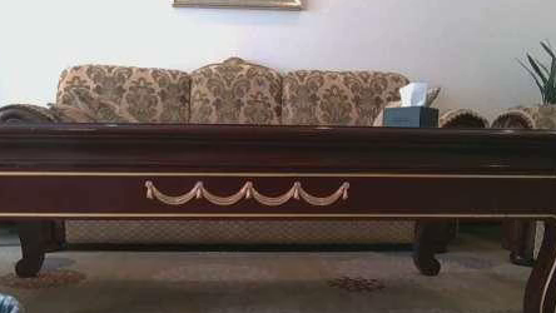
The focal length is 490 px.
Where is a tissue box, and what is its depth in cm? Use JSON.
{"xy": [396, 115], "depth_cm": 143.5}
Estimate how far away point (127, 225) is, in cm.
221.5
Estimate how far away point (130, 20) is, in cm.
298.5
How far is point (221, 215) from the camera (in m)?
1.101
